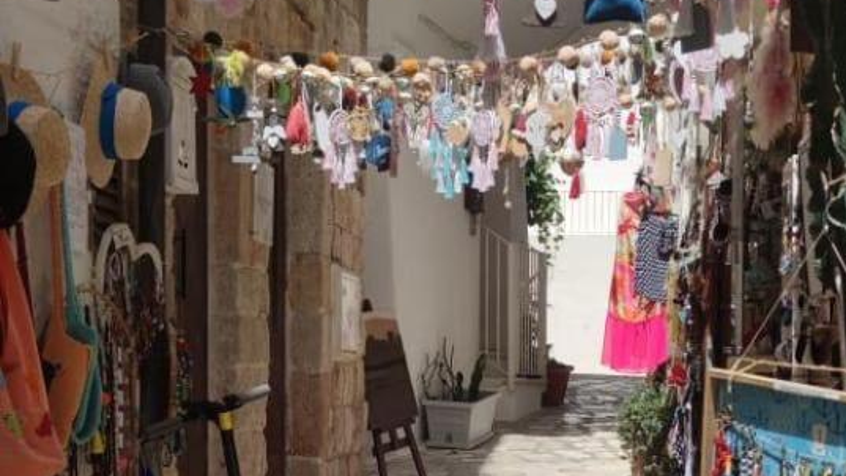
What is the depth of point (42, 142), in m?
3.953
